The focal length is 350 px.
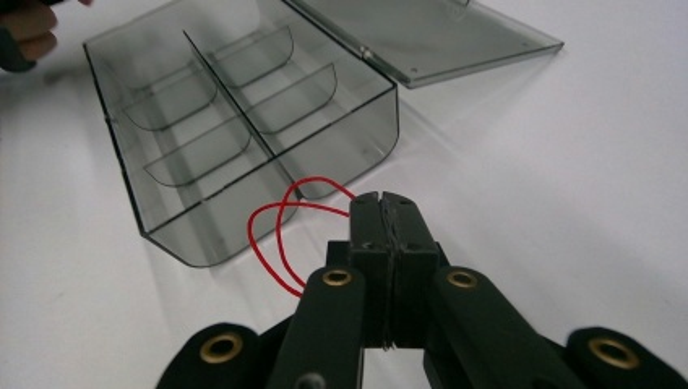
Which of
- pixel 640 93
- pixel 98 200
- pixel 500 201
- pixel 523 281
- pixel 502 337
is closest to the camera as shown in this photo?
pixel 502 337

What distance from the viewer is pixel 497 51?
226 mm

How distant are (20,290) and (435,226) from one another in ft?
0.714

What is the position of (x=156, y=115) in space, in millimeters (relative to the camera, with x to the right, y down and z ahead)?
(-121, -51, 228)

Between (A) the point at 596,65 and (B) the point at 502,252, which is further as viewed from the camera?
(A) the point at 596,65

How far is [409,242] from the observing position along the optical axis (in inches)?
2.94

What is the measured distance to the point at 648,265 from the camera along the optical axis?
0.457 feet

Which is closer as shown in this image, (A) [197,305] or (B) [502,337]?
(B) [502,337]

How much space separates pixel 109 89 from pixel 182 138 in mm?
49

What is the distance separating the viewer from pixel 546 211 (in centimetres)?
15.9

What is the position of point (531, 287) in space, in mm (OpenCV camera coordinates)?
(76, 38, 142)

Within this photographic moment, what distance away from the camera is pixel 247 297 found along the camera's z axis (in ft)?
0.529

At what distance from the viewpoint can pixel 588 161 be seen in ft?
0.557

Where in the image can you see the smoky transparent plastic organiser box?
[244,122]

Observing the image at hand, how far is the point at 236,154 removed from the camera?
21.2 cm

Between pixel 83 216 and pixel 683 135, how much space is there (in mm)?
323

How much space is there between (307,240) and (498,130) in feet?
0.386

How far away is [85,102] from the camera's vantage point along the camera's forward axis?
10.85 inches
